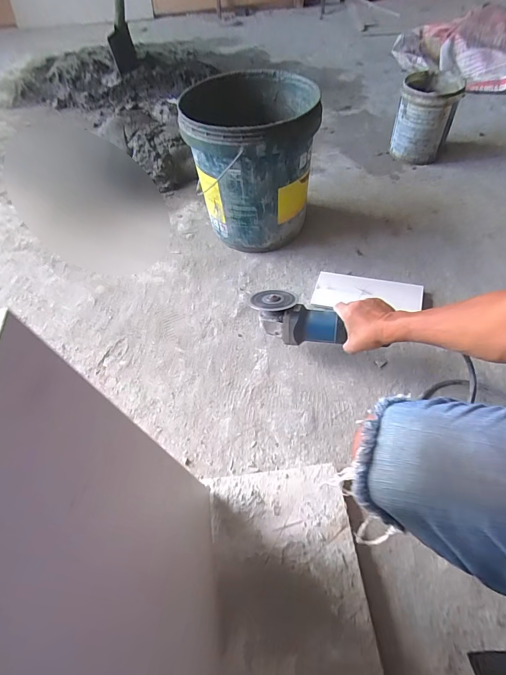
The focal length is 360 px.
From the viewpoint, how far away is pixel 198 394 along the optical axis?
2.428 ft

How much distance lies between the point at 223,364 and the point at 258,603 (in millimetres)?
413

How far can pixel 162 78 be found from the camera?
4.733 feet

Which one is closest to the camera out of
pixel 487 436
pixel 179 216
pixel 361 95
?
pixel 487 436

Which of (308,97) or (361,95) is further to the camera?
(361,95)

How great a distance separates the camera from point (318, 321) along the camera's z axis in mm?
689

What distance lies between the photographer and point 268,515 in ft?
1.922

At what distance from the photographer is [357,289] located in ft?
2.778

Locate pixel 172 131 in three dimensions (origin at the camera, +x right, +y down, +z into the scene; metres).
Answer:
(-0.248, -0.636, 1.120)

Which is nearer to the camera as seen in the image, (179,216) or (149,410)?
(149,410)

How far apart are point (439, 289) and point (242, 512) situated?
0.643 m

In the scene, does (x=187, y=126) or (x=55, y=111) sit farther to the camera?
(x=55, y=111)

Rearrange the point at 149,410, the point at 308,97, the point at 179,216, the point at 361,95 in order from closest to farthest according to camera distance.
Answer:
the point at 149,410, the point at 308,97, the point at 179,216, the point at 361,95

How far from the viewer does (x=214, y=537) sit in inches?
22.69

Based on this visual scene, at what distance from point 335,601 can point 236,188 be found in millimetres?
761

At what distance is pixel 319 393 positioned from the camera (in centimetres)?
72.3

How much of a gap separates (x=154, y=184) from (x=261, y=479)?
91.8 centimetres

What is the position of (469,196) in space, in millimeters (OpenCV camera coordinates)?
(600, -390, 998)

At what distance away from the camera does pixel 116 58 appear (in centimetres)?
140.8

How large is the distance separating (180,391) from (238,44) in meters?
1.795

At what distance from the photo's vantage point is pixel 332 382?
2.407 ft

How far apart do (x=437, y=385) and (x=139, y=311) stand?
66.8 centimetres

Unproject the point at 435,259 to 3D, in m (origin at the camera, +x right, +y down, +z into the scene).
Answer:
(0.450, -0.192, 0.889)
